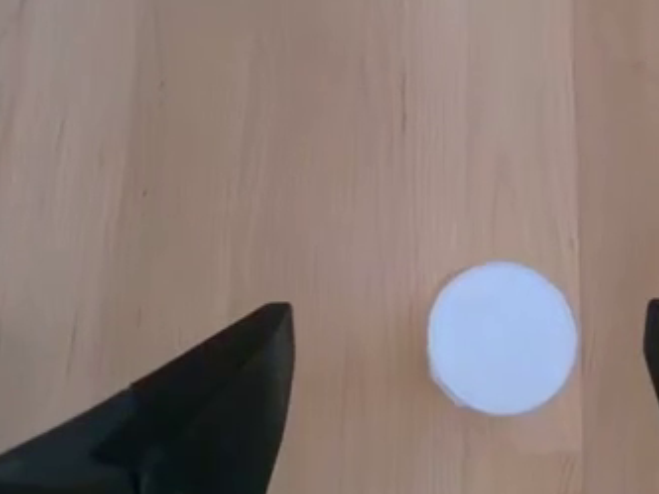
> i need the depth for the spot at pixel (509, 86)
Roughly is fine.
0.27 m
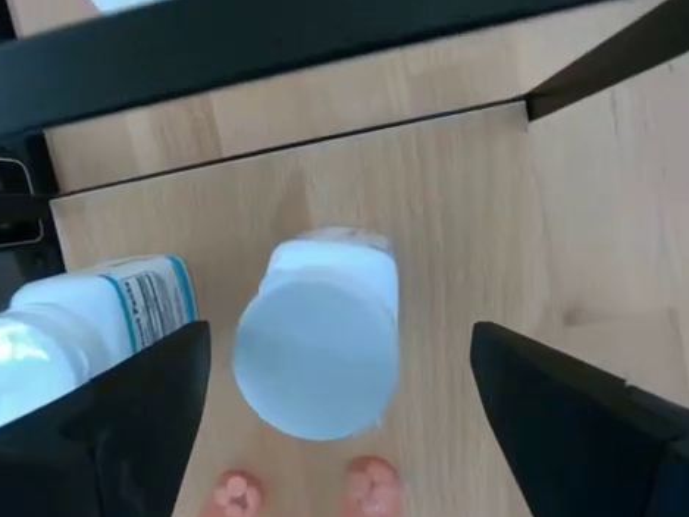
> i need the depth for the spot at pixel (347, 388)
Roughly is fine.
0.11 m
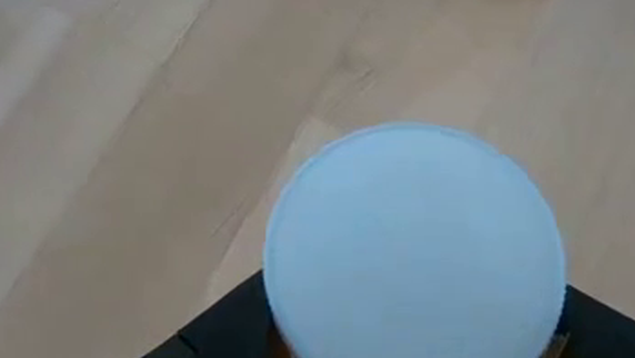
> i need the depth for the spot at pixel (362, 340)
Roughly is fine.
0.08 m
